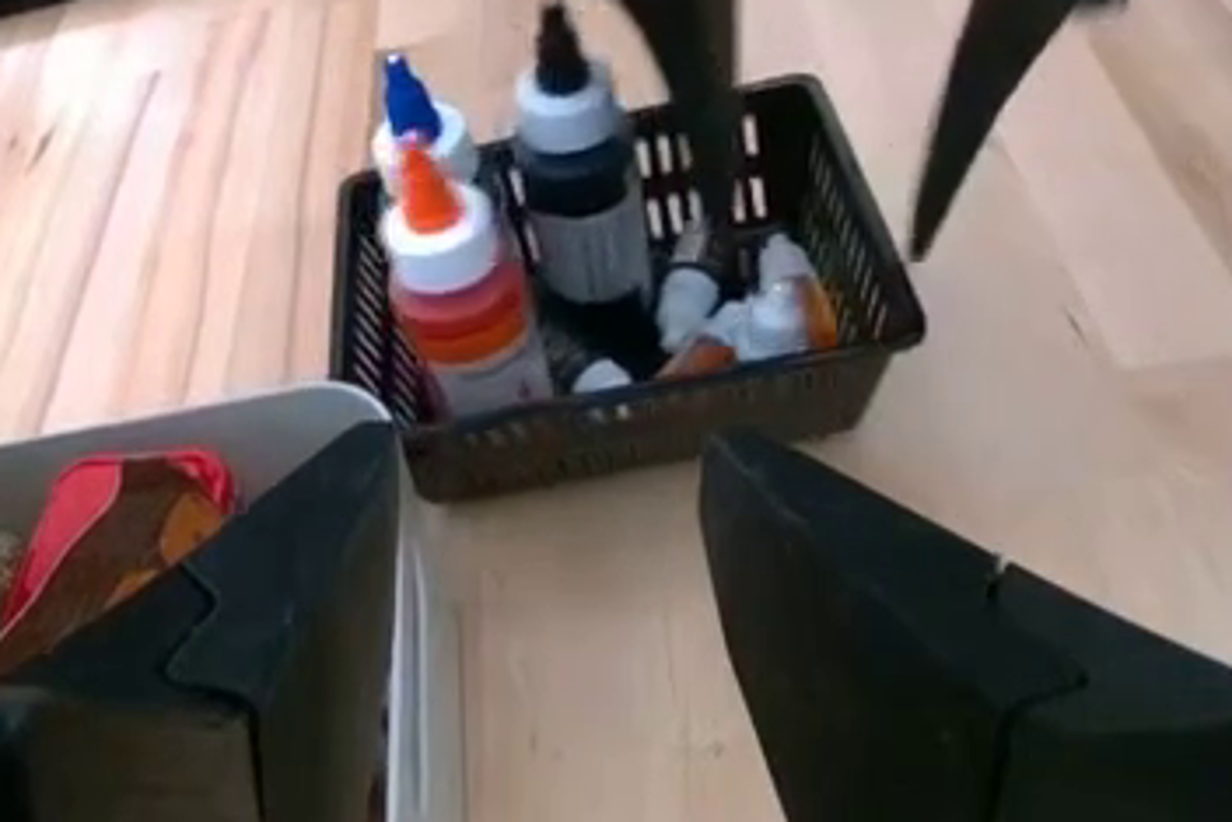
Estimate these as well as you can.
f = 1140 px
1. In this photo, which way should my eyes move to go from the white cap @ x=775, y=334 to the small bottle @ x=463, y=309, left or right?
Left.
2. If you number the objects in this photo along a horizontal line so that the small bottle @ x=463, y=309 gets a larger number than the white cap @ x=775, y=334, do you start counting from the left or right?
Right.
